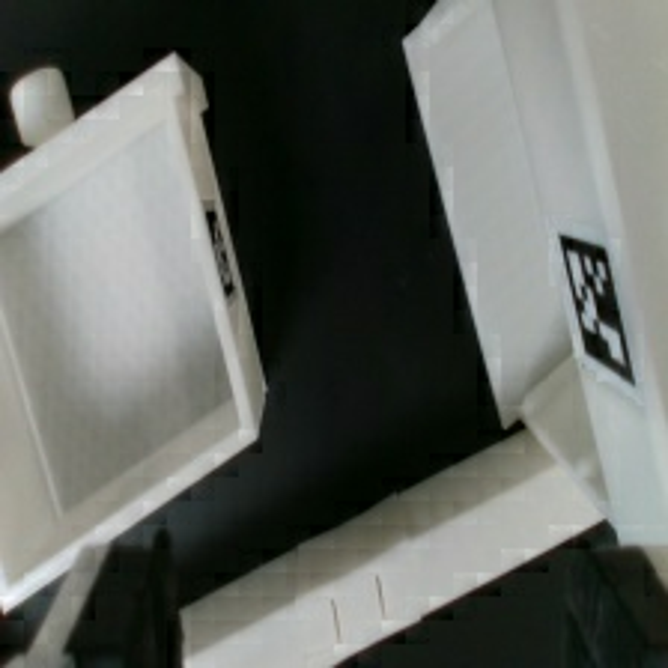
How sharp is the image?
Soft, with blocky compression artifacts
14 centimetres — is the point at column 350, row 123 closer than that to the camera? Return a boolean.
false
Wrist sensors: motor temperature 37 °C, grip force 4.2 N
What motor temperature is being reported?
The motor temperature is 37 °C.
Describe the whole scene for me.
Several white, box-like pieces sit against a black background. On the left is an open, shallow, tray-like piece with a rounded knob, and on the right is a larger white structure, with a long pale panel running across the bottom. Dark shapes that are probably the gripper's fingers show at the lower corners.
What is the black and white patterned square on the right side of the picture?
A printed fiducial marker
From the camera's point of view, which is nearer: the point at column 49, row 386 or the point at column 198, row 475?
Pretty sure it's the point at column 198, row 475.
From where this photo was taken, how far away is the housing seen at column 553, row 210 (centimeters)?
Approximately 12.0 centimetres.
